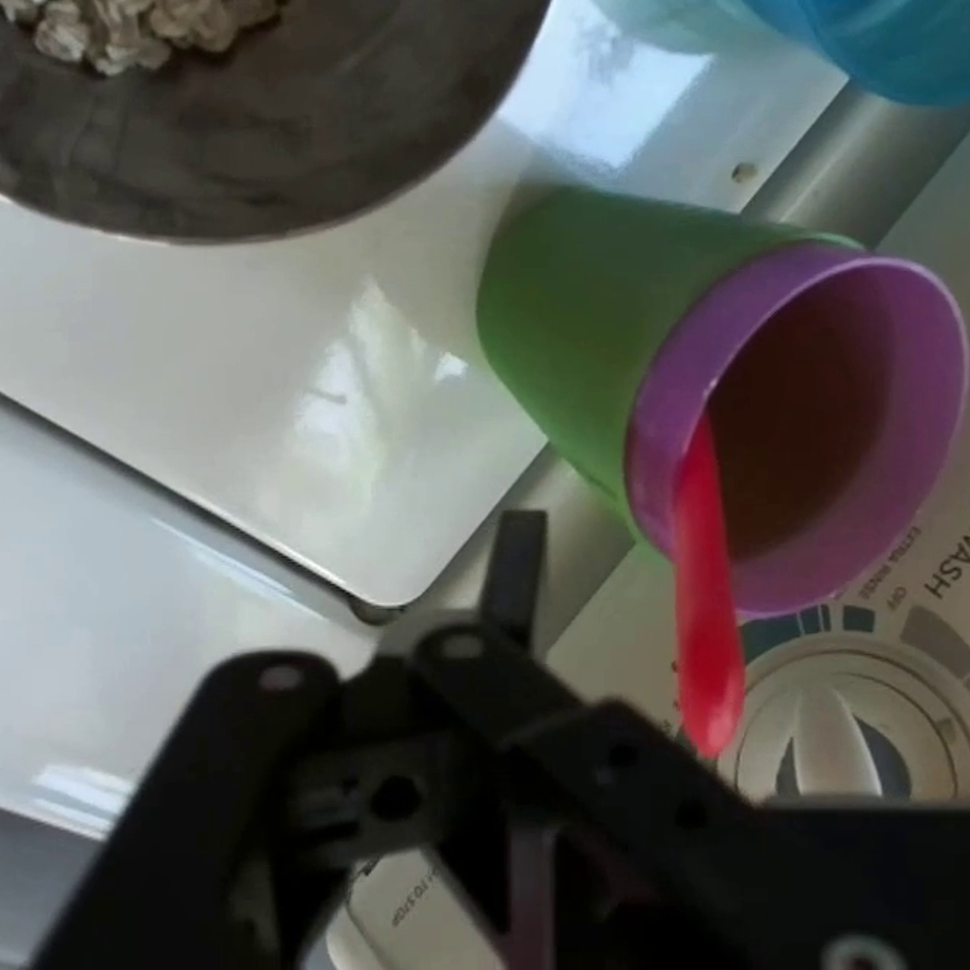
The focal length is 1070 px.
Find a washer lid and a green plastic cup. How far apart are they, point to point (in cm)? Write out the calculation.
Washer lid: at (188, 402), depth ≈ 24.8 cm
Green plastic cup: at (589, 302), depth ≈ 22.3 cm
Difference across the image ≈ 9.5 cm
Depth difference = 24.8 - 22.3 = 2.5 cm
Distance = √(difference across the image² + depth difference²) = √(9.5² + 2.5²) = 9.8 cm
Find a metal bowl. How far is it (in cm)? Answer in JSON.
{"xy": [261, 162], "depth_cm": 18.5}
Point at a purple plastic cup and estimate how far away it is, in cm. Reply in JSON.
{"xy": [915, 388], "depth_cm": 23.3}
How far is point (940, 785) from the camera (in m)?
0.256
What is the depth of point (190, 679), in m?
0.275
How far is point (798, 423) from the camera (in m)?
0.256
